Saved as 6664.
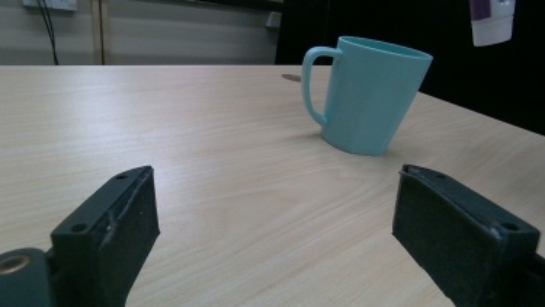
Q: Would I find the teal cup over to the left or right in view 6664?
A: right
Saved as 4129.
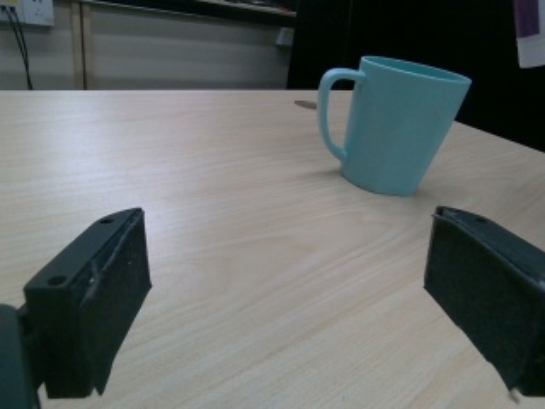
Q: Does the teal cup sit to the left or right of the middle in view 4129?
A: right
